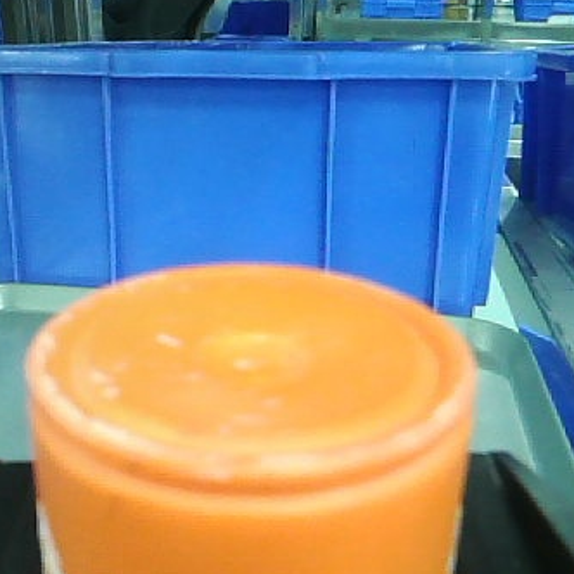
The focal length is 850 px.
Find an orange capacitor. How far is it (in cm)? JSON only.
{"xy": [251, 446], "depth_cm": 7.0}
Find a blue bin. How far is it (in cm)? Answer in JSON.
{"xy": [234, 168], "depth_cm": 51.2}
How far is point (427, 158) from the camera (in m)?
0.491
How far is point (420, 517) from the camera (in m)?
0.071
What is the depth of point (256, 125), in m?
0.501
